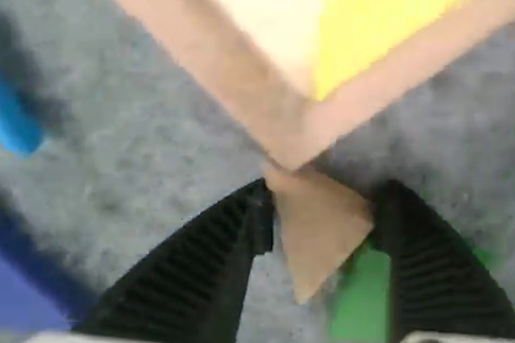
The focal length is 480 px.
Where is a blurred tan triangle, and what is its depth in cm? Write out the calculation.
Position in the image: (318, 225)
Opposite edges: (279, 233), (370, 211)
Apparent span = √((370 - 279)² + (233 - 211)²) = 94 px
Real span ≈ 2.4 cm
Depth = focal length · real span / apparent span = 480 · 2.4 / 94 = 12.3 cm
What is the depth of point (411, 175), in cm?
12.1
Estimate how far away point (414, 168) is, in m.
0.121
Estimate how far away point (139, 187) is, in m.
0.124
